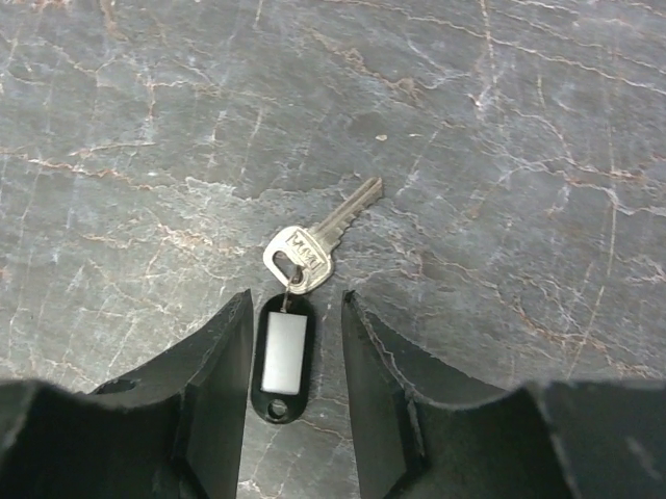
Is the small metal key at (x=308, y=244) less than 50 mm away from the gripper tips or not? yep
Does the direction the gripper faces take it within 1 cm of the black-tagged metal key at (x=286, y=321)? nope
